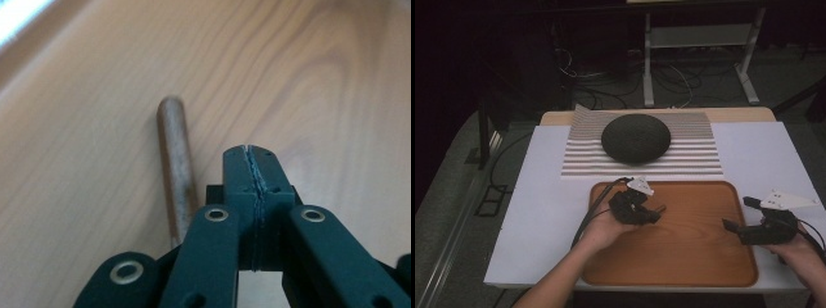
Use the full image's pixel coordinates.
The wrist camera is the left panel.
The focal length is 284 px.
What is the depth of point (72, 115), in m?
0.127
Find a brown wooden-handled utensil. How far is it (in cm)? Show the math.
Pixel: (176, 171)
Edge pixels: (163, 172), (191, 169)
Span in the image = sqrt((191 - 163)**2 + (172 - 169)**2) = 28 px
Physical span ~ 1.2 cm
Depth = focal length * physical span / span in the image = 284 * 1.2 / 28 = 12.2 cm
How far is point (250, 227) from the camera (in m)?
0.077
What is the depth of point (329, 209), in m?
0.132
